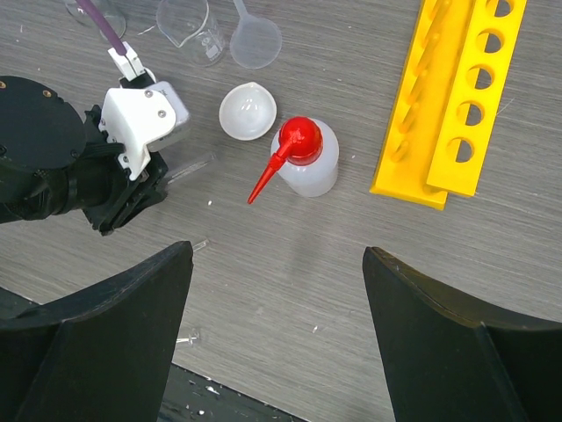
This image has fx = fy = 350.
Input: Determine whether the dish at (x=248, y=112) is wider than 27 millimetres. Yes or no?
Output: yes
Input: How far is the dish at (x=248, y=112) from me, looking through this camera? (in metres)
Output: 0.393 metres
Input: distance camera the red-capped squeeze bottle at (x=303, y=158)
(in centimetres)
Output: 25.9 centimetres
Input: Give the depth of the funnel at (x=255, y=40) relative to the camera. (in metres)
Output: 0.411 metres
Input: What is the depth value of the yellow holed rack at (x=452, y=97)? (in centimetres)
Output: 28.6 centimetres
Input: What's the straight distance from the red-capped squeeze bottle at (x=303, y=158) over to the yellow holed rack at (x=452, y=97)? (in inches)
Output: 5.6 inches
